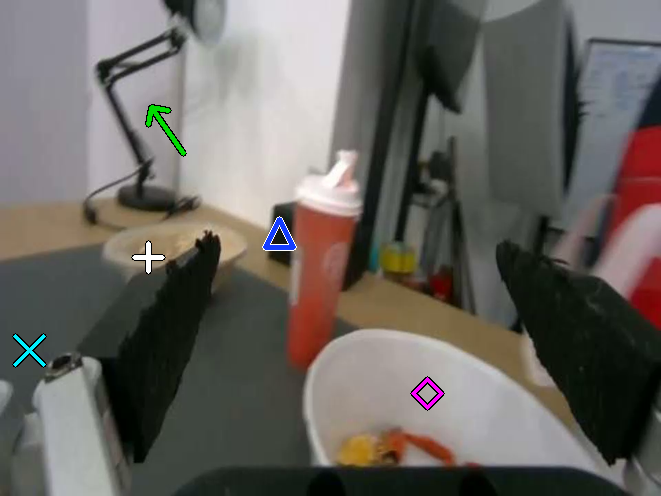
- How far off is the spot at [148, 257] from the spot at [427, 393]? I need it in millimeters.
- 449 mm
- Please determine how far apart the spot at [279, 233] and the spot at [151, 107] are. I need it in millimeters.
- 644 mm
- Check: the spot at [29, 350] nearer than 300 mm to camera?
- No
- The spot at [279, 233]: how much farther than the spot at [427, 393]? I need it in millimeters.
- 388 mm
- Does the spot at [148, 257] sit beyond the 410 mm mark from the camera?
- Yes
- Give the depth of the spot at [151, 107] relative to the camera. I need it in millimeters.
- 1069 mm
